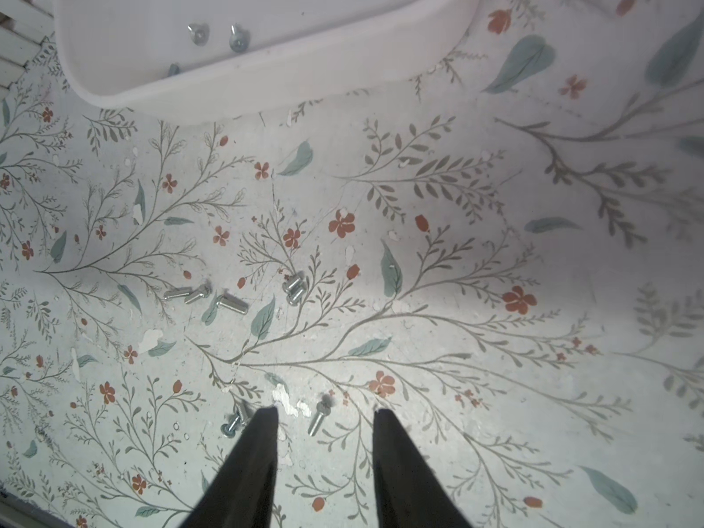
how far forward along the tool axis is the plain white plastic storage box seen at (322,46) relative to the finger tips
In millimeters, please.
Estimated 83 millimeters.
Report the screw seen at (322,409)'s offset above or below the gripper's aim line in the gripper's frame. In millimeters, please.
The gripper should go 83 millimeters down.
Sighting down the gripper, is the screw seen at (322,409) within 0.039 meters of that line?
no
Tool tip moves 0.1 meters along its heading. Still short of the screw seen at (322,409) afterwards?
no
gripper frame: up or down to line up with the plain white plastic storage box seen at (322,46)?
Move up.
